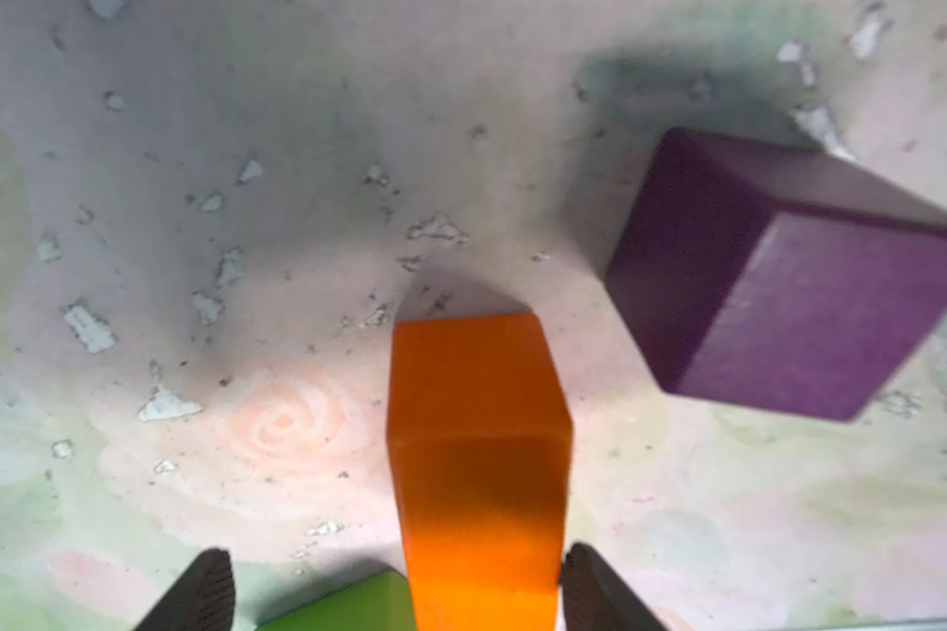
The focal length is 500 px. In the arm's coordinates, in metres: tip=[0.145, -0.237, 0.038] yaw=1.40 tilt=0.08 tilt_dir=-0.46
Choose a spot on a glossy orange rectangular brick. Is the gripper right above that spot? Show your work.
Glossy orange rectangular brick: at (473, 488)
Spot straight below the gripper: (400, 539)
Error right in the picture ≈ 0.012 m
Error up in the picture ≈ 0.018 m
Picture right, in the arm's axes = (cos(yaw), sin(yaw)) = (cos(1.40), sin(1.40)) = (0.170, 0.985)
Picture up, in the arm's axes = (-sin(yaw), cos(yaw)) = (-0.985, 0.170)
Move = error right * picture right + error up * picture up = 0.012 * (0.170, 0.985) + 0.018 * (-0.985, 0.170) = (-0.016, 0.015) m
Target = tip + move = (0.145, -0.237) + (-0.016, 0.015) = (0.129, -0.222) m
Distance to move = sqrt((-0.016)^2 + 0.015^2) = 0.022 m
Lined up (within 0.02 m)? 0.022 >= 0.02, so no
